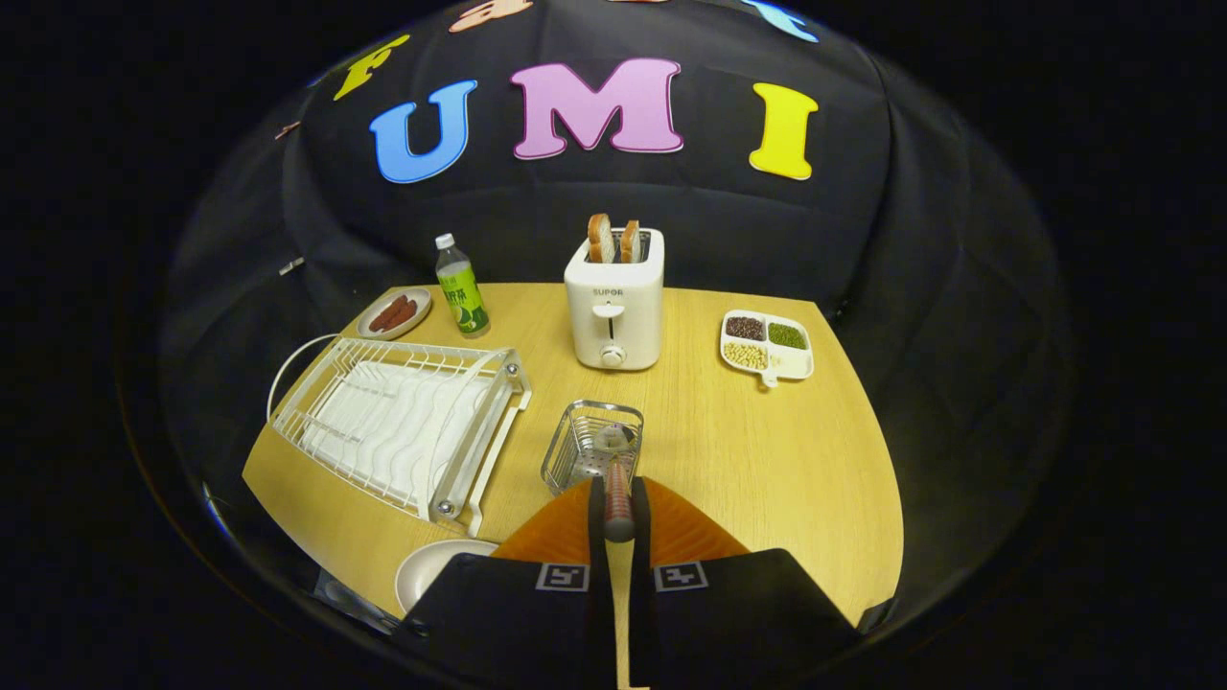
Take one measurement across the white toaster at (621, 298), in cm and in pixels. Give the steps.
Physical span ≈ 11.0 cm
Opposite edges: (569, 297), (663, 299)
Apparent span = √((663 - 569)² + (299 - 297)²) = 94 px
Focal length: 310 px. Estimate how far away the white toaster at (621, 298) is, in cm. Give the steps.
Depth = focal length × physical span / apparent span = 310 × 11.0 / 94 = 36.3 cm
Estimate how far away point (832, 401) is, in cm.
36.1
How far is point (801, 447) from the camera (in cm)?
31.2
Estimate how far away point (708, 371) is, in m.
0.422
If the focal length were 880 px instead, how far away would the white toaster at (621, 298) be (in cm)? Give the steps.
Depth = focal length × physical span / apparent span = 880 × 11.0 / 94 = 103.0 cm
